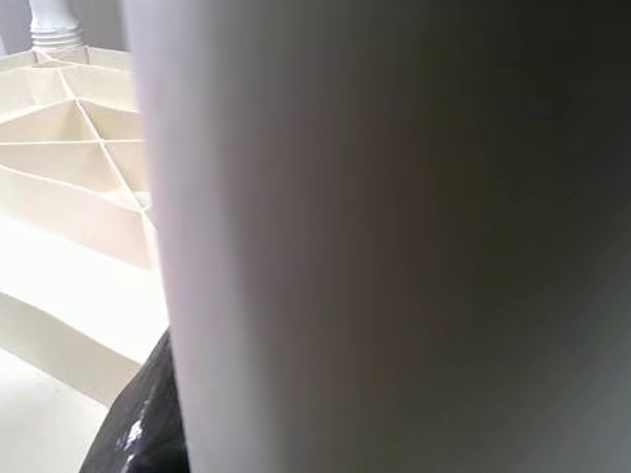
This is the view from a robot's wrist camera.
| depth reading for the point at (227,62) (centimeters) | 6.8 |
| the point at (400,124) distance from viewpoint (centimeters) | 5.4 |
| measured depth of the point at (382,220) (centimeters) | 5.5 |
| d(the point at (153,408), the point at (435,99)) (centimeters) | 4.7 |
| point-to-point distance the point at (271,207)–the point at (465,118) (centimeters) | 2.2 |
